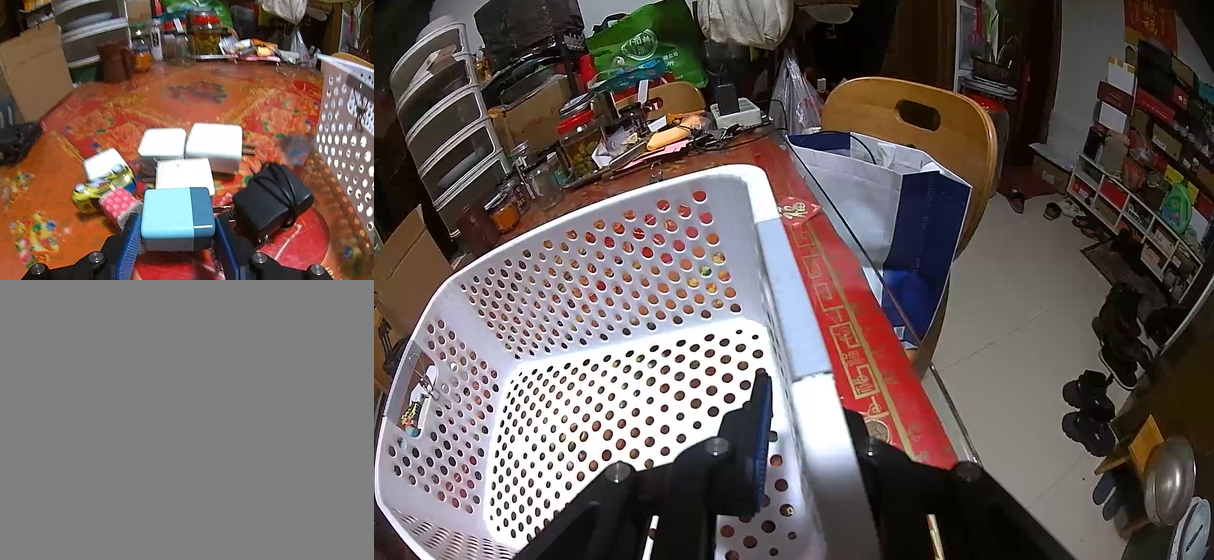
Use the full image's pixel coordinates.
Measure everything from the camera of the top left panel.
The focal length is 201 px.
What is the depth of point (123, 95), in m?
0.407
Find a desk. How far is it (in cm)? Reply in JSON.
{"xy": [249, 98], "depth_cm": 35.4}
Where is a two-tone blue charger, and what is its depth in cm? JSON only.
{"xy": [177, 219], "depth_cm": 11.7}
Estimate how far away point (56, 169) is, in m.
0.244
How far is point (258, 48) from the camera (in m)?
0.552
